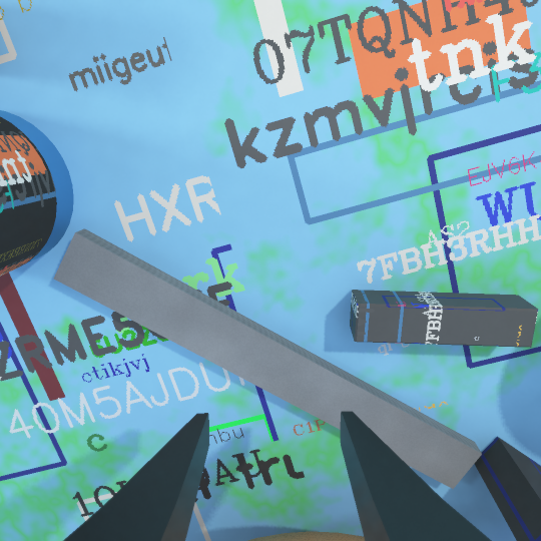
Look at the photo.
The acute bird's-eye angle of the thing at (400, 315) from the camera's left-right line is 1 degree.
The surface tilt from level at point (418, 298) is 90 degrees.
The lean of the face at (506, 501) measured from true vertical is 0 degrees.
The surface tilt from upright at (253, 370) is 90 degrees.
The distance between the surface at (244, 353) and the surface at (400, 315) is 7.0 centimetres.
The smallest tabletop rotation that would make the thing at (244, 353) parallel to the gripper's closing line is 30 degrees.
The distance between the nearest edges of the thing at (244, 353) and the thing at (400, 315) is 2.1 centimetres.
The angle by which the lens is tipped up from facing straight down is 16 degrees.
